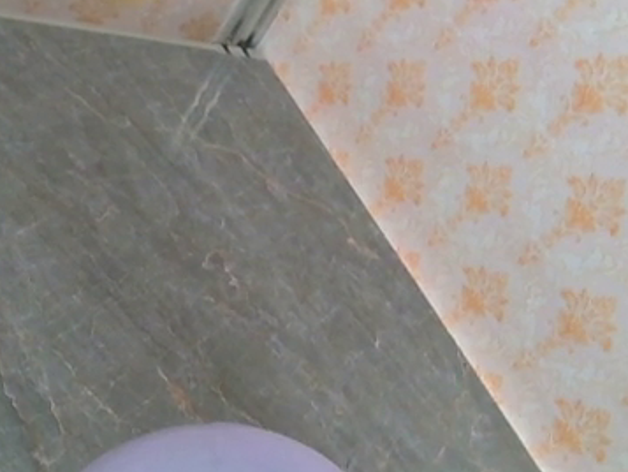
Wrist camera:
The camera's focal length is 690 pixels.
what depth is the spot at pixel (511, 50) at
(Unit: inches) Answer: 25.6 in
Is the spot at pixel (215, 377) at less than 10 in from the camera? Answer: no
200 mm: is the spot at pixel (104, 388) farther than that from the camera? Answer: yes
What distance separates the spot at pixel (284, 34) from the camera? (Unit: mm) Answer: 838 mm
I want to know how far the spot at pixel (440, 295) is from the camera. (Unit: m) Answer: 0.691 m
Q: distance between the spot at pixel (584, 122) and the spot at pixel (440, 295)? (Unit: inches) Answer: 7.8 in
